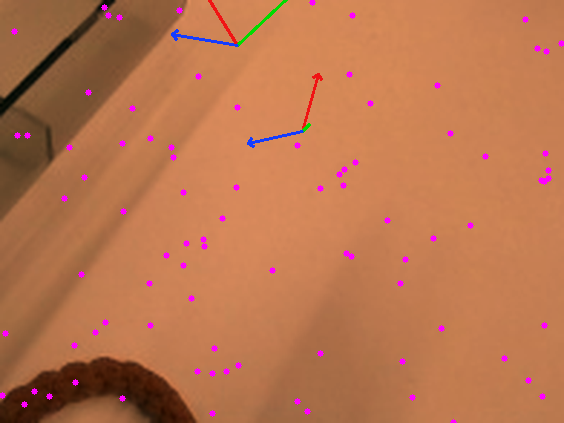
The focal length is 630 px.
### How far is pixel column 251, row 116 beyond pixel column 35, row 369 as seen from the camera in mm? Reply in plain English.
by 48 millimeters

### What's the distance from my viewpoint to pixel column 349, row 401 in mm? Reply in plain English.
Around 151 millimeters.

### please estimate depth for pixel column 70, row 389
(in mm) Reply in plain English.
That's 130 millimeters.

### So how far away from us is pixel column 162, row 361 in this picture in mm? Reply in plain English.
Estimated at 144 millimeters.

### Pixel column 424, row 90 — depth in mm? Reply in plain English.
The camera is 205 millimeters from pixel column 424, row 90.

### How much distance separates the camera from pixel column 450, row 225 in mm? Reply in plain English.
It's about 183 millimeters away.

